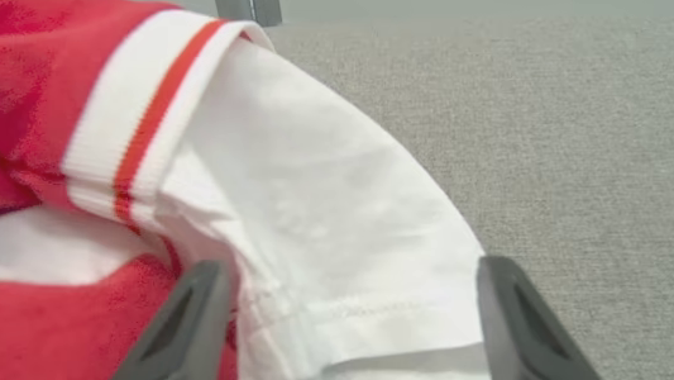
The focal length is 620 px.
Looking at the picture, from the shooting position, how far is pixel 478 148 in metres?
0.253

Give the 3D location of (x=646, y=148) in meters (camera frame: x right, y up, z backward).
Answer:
(0.123, 0.016, -0.248)

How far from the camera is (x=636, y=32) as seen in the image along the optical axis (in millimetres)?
334

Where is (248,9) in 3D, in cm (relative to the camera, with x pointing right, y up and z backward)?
(-9.5, 19.4, -68.1)

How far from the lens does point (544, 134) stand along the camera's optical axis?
25.9 centimetres

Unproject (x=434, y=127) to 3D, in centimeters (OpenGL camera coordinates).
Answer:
(4.2, 2.6, -26.9)

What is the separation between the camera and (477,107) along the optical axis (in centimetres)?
27.9

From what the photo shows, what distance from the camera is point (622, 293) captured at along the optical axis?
19.0 centimetres

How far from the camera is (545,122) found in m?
0.267

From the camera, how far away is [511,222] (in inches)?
8.56

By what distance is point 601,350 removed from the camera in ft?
0.571

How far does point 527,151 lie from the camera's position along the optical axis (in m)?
0.251
